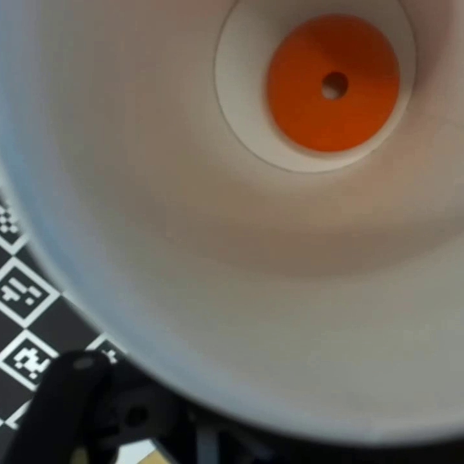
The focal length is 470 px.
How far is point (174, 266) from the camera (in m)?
0.07
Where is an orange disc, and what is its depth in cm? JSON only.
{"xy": [333, 81], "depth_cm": 13.8}
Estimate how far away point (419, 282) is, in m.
0.08
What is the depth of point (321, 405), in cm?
5.9
